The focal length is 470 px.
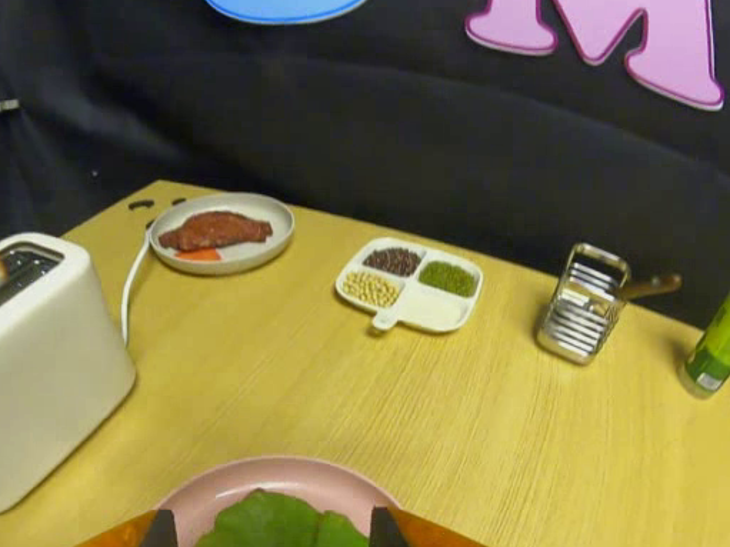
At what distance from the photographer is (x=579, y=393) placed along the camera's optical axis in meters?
0.44

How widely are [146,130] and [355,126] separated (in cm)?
41.9

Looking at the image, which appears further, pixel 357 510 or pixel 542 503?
pixel 542 503

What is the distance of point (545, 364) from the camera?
471 mm

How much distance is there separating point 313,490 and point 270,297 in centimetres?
28.7

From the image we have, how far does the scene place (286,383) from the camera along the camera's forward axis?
0.42 m

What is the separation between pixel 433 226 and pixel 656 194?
0.35m

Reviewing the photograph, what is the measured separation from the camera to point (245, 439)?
36.0 centimetres

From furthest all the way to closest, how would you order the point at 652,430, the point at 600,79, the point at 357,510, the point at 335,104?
the point at 335,104 > the point at 600,79 > the point at 652,430 > the point at 357,510

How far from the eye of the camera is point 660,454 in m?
0.36

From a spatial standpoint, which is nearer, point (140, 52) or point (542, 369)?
point (542, 369)

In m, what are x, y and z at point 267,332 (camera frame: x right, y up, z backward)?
(-0.102, -0.070, -0.483)

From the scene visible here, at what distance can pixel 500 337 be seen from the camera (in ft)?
1.65

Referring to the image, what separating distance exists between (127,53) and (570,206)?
0.78 m

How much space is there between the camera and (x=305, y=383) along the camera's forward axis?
423 millimetres

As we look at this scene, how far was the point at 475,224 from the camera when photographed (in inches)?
27.46

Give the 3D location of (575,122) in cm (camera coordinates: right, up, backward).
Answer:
(28.5, 23.4, -54.9)
